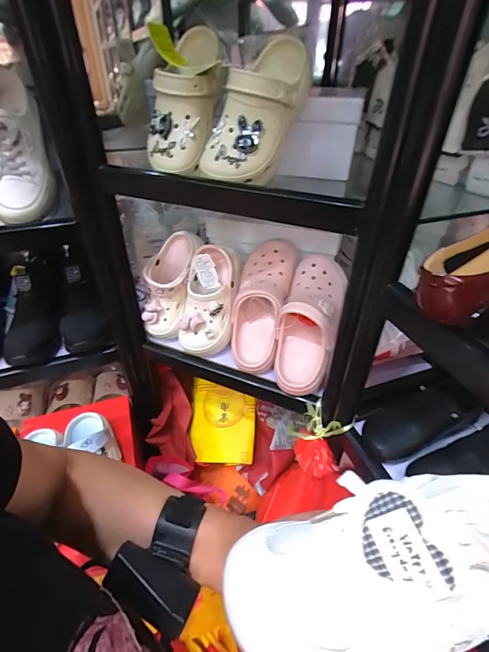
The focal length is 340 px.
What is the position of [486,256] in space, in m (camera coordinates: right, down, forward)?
(0.254, -0.073, 0.361)

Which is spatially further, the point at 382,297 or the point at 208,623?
the point at 208,623

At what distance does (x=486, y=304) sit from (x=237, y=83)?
0.38 m

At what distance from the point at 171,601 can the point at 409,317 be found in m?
0.36

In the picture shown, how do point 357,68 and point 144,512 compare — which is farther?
point 357,68

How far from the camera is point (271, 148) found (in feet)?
1.54

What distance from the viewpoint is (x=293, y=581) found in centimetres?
21.7

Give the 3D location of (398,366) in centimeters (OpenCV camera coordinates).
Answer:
(31.0, 8.1, 69.2)

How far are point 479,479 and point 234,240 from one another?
2.047ft

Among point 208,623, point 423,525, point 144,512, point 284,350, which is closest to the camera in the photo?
point 423,525

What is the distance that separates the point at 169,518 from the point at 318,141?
562 millimetres

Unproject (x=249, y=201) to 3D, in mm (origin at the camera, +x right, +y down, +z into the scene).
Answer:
(7, -159, 440)

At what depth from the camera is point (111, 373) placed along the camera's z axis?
952 millimetres

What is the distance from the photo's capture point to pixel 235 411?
2.787ft

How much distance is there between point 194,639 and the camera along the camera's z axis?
80.4cm

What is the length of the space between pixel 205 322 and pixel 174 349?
11.5cm

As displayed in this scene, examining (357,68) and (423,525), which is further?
(357,68)

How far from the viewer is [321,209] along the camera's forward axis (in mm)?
422

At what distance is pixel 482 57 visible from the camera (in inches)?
18.09

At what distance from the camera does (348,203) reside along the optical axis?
40.8 cm

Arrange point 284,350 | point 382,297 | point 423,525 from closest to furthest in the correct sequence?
1. point 423,525
2. point 382,297
3. point 284,350

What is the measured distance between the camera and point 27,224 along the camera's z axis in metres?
0.54

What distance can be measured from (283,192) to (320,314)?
0.23 m
